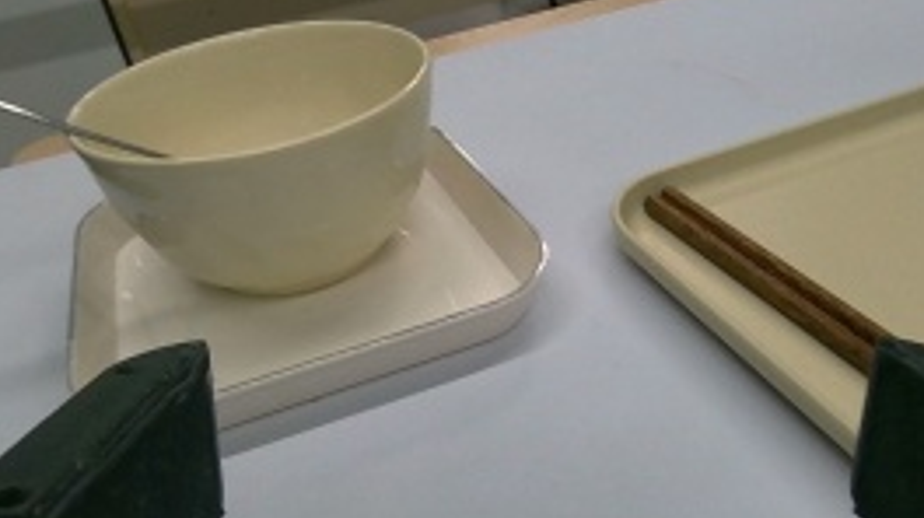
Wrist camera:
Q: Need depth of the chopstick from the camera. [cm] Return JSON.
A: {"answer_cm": 23.3}
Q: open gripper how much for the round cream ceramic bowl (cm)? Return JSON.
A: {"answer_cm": 10.0}
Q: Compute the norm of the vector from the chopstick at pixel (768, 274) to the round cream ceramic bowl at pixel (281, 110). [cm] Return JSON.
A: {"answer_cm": 19.4}
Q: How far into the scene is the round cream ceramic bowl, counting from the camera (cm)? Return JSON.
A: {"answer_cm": 30.4}
